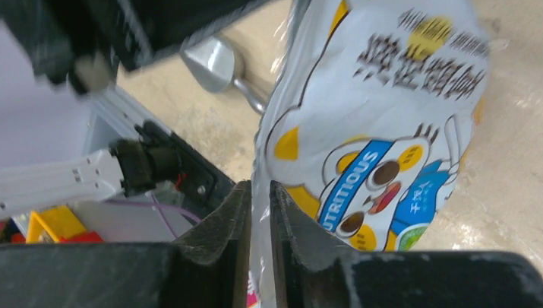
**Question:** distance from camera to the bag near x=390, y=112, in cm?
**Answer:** approx. 19.4 cm

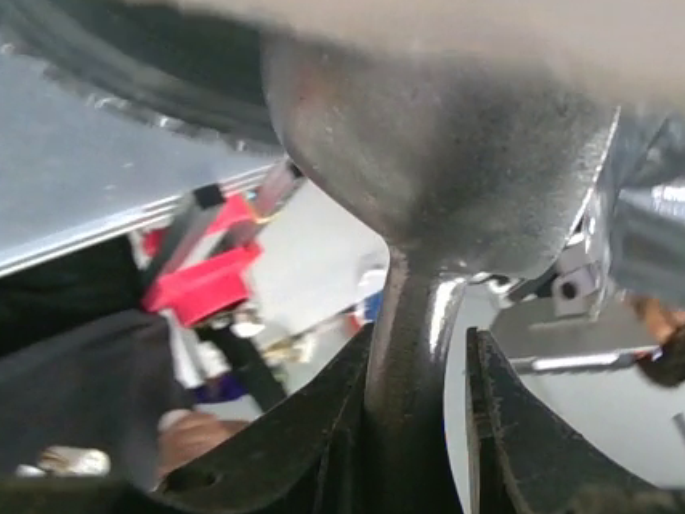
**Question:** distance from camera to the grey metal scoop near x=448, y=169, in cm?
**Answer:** approx. 9.1 cm

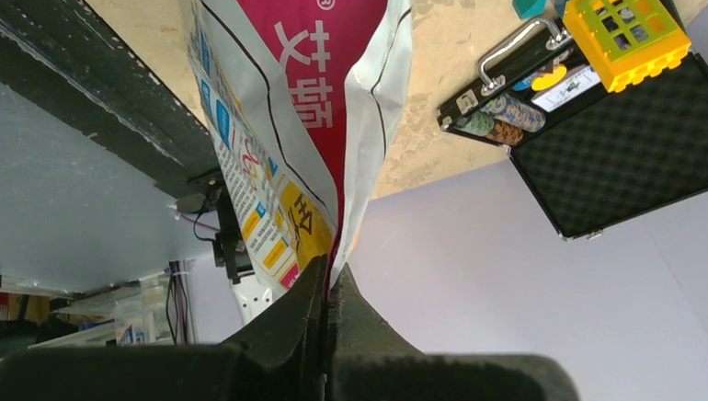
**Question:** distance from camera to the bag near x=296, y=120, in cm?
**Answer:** approx. 15.1 cm

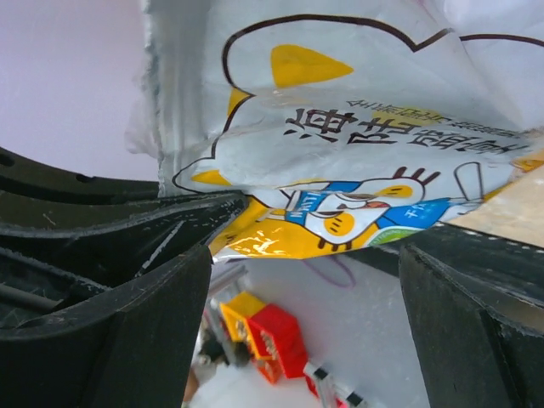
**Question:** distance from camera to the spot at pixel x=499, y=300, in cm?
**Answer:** approx. 8.6 cm

